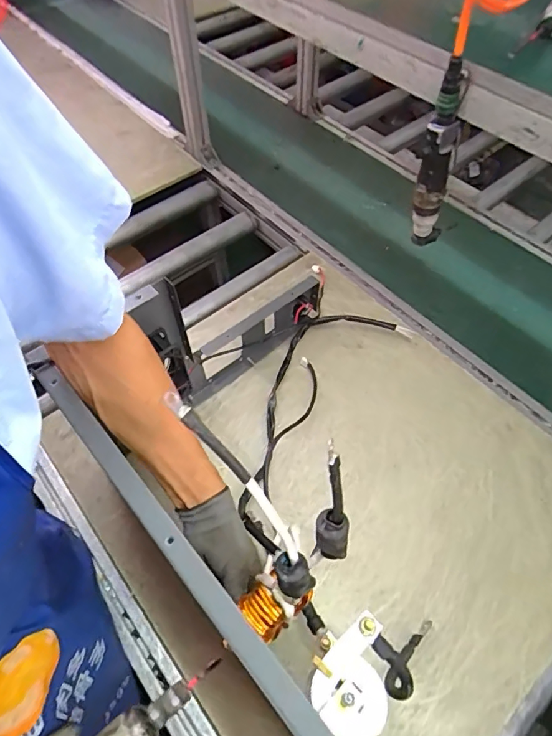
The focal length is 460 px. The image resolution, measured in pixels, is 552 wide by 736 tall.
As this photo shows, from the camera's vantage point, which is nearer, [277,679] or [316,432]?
[277,679]

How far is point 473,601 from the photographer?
0.590 metres

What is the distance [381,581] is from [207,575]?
1.125 feet

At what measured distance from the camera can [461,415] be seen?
0.733 meters

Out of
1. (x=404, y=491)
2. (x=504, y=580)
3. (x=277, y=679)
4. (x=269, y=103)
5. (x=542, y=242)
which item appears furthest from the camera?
(x=269, y=103)

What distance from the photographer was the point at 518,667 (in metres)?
0.546

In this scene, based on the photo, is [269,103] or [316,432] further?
[269,103]

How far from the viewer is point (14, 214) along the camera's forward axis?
25.9 cm

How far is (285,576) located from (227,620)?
0.053m

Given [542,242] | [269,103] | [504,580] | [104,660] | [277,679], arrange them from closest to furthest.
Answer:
[277,679] → [104,660] → [504,580] → [542,242] → [269,103]

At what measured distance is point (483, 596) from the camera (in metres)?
0.592

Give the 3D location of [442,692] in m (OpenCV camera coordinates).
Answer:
(0.194, 0.379, 0.536)

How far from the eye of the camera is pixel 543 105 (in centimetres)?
52.1

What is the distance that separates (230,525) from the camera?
49.3 centimetres

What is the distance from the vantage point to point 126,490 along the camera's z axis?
15.30 inches

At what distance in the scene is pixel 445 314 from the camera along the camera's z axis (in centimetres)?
85.3

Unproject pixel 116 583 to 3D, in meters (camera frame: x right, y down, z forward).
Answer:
(-0.210, 0.284, 0.607)

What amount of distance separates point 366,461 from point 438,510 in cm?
12.1

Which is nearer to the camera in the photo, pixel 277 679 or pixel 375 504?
pixel 277 679

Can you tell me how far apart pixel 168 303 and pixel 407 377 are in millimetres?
426

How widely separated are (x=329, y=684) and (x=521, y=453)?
46.6 centimetres

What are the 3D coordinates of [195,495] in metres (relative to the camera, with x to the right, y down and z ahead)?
(-0.087, 0.139, 0.500)

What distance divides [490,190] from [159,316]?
954 mm
